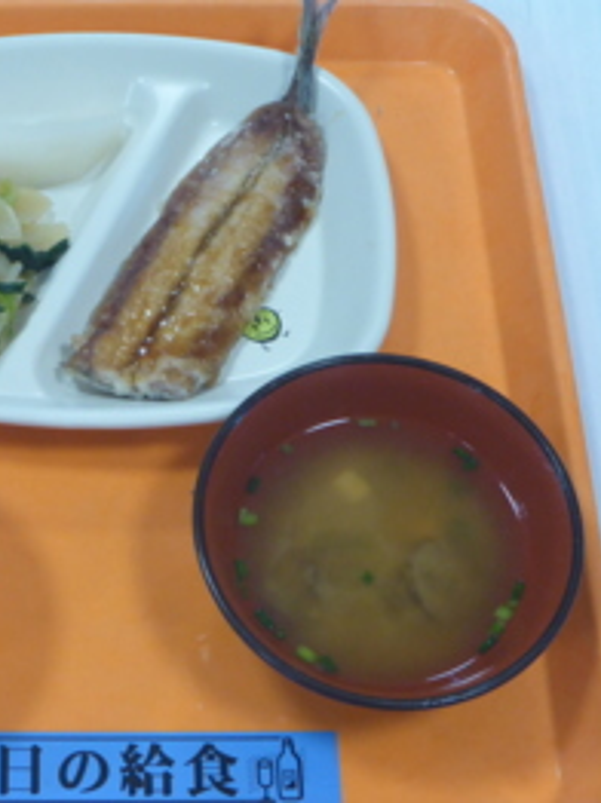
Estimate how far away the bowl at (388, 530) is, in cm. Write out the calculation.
Edges: (192, 530), (581, 530)
Actual span ≈ 12.2 cm
Span in pixels = 581 − 192 = 389 px
Focal length ≈ 1580 px
Depth = focal length × actual span / span in pixels = 1580 × 12.2 / 389 = 49.6 cm
